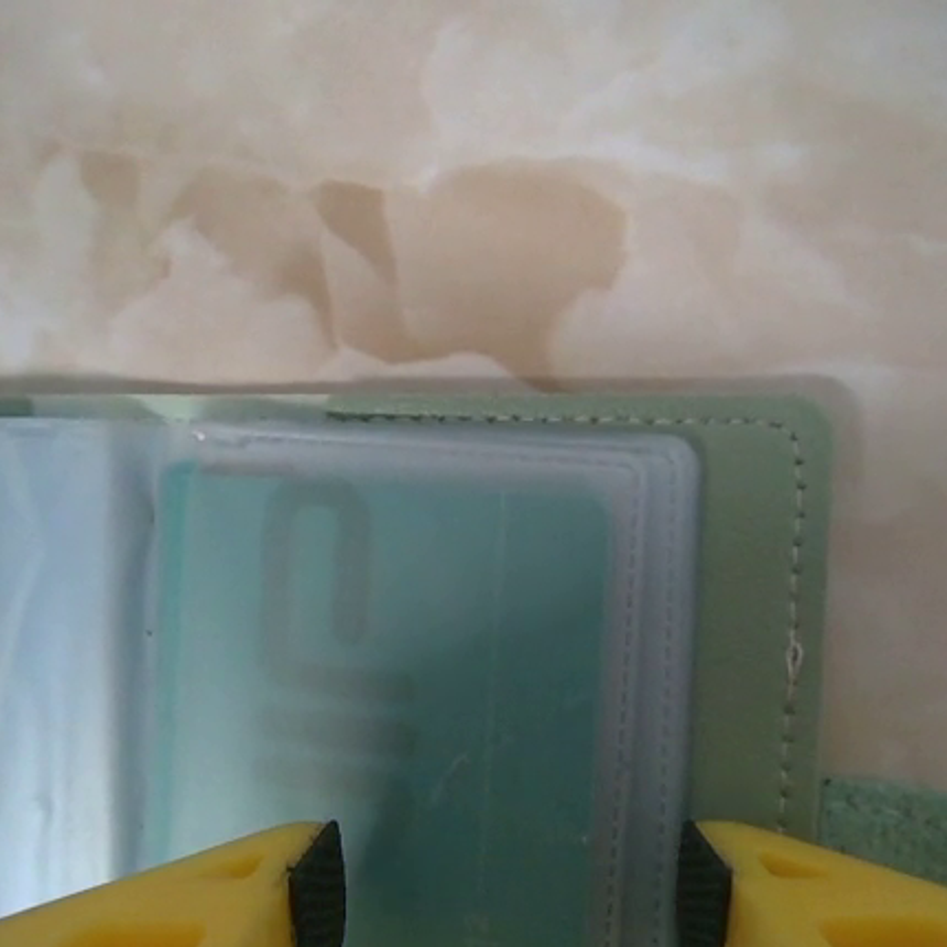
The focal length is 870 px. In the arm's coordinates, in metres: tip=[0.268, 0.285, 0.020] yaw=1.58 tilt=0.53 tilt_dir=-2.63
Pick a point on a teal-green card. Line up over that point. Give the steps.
Teal-green card: pixel (430, 683)
Going straight down, the gripper lands at: (520, 855)
Error right in the picture ~ -0.011 m
Error up in the picture ~ 0.019 m
Picture right, in the arm's axes = (cos(yaw), sin(yaw)) = (cos(1.58), sin(1.58)) = (-0.009, 1.000)
Picture up, in the arm's axes = (-sin(yaw), cos(yaw)) = (-1.000, -0.009)
Move = error right * picture right + error up * picture up = -0.011 * (-0.009, 1.000) + 0.019 * (-1.000, -0.009) = (-0.019, -0.011) m
Goal = tip + move = (0.268, 0.285) + (-0.019, -0.011) = (0.249, 0.274) m
Length of the move = sqrt((-0.019)**2 + (-0.011)**2) = 0.022 m
Lined up before the move (within 0.02 m)? 0.022 >= 0.02, so no
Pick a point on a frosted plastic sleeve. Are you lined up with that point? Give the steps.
Frosted plastic sleeve: pixel (661, 661)
Going straight down, the gripper lands at: (520, 855)
Error right in the picture ~ 0.015 m
Error up in the picture ~ 0.022 m
Picture right, in the arm's axes = (cos(yaw), sin(yaw)) = (cos(1.58), sin(1.58)) = (-0.009, 1.000)
Picture up, in the arm's axes = (-sin(yaw), cos(yaw)) = (-1.000, -0.009)
Move = error right * picture right + error up * picture up = 0.015 * (-0.009, 1.000) + 0.022 * (-1.000, -0.009) = (-0.022, 0.015) m
Goal = tip + move = (0.268, 0.285) + (-0.022, 0.015) = (0.246, 0.300) m
Length of the move = sqrt((-0.022)**2 + 0.015**2) = 0.027 m
Lined up (within 0.02 m)? 0.027 >= 0.02, so no
